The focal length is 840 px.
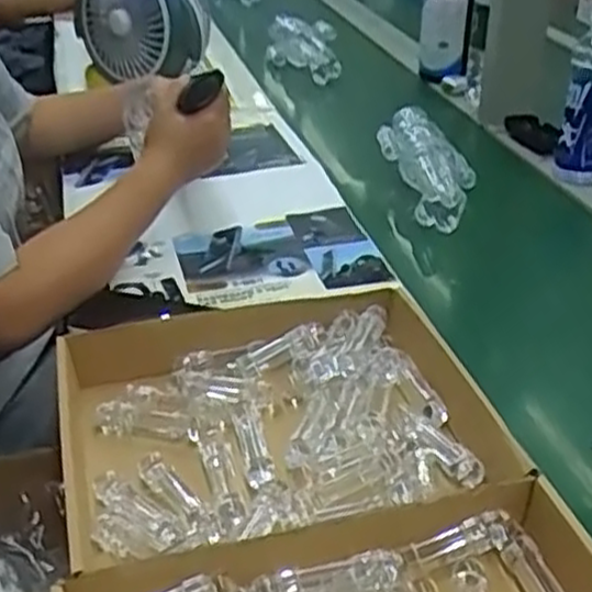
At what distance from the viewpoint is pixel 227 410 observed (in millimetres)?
670

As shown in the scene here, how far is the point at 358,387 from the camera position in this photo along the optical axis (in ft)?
2.288

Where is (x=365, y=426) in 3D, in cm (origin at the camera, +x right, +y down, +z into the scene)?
(5.5, 10.3, 65.4)

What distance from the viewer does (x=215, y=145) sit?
0.988 m

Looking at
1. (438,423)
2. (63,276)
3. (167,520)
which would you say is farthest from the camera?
(63,276)

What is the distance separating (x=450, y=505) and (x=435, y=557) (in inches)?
1.35

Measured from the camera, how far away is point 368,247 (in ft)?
3.128

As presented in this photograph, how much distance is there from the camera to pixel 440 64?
1.550m

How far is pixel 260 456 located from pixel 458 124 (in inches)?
37.89

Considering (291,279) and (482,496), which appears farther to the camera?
(291,279)

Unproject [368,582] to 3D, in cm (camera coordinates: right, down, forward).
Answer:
(4.5, 17.7, 50.7)

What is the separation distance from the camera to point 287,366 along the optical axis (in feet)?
2.363

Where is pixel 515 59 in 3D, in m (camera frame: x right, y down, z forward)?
(0.354, -0.380, 1.358)

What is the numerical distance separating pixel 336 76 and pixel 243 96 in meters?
0.366

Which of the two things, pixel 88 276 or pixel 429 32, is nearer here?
pixel 88 276

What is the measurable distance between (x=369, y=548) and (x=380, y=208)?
72.6 cm

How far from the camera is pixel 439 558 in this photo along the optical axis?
1.730 feet

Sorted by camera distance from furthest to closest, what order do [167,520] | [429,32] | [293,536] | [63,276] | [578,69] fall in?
[429,32] > [578,69] > [63,276] > [167,520] > [293,536]

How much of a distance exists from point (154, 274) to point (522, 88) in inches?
31.23

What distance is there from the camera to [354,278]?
2.974ft

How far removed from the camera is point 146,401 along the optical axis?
0.686 meters

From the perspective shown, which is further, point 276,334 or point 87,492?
point 276,334

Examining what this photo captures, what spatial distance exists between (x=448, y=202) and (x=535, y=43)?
47.3 centimetres
